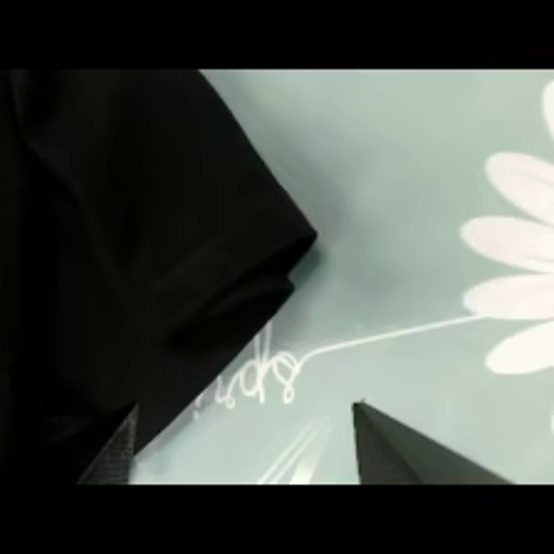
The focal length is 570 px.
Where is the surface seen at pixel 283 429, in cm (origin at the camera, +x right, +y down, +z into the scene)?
(1.8, 5.2, 24.0)

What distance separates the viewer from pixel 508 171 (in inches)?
6.73

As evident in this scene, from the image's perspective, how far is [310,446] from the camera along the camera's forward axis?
0.774 feet

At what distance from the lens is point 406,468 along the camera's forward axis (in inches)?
5.93

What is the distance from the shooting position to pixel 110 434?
0.16 meters

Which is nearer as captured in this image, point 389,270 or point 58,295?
point 389,270

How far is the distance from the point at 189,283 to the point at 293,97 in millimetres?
81

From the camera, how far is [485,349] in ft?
0.62

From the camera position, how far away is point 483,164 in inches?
6.83

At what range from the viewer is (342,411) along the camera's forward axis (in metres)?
0.22

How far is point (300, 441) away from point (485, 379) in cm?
8.1

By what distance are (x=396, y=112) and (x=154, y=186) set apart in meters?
0.10

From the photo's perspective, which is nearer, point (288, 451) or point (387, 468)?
point (387, 468)

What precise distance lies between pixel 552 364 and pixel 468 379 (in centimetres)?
2.6

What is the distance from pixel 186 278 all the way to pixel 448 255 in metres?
0.10

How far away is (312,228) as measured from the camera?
0.676 ft

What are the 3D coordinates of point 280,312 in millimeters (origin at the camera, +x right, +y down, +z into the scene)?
(16, 2, 226)

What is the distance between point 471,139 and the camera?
0.17 metres

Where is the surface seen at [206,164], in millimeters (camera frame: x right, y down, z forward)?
(-13, -55, 218)

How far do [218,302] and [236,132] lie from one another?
66 millimetres

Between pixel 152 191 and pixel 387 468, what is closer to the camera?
pixel 387 468
